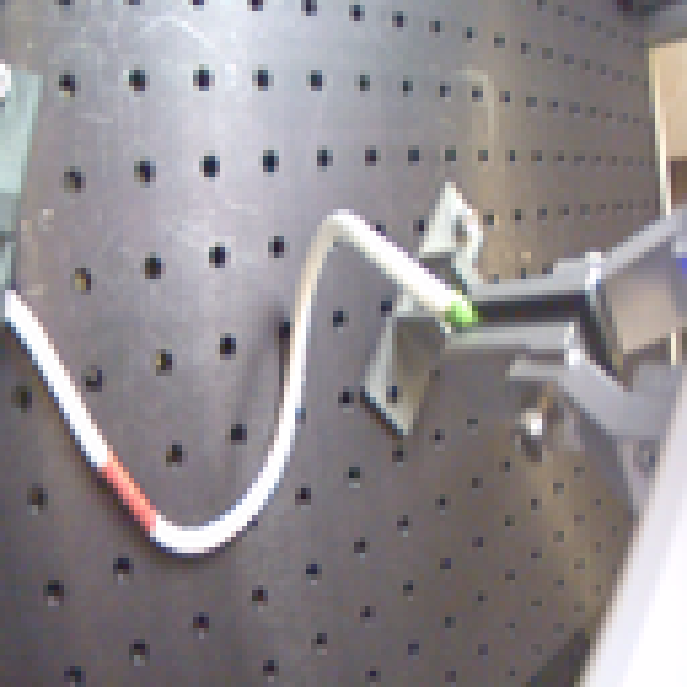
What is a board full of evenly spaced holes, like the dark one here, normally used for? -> It is normally used for mounting brackets and other parts in chosen positions.
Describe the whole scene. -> A white cable with a red section and a green tip curves in an S shape in front of a dark board full of holes. Its left end runs to a grey-green part at the edge of the photo, and its green tip is at grey gripper jaws on the right. A light grey metal bracket is fixed to the board near the green tip.
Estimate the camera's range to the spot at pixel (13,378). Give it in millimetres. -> 155 mm
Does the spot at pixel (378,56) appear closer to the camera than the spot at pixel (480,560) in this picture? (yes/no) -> Yes
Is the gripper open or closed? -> Closed on the green tip
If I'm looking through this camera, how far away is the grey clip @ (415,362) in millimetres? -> 248 mm
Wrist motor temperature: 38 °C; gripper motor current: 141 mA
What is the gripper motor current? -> The gripper motor current is 141 mA.
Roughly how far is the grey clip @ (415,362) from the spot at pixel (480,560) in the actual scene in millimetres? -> 96 mm
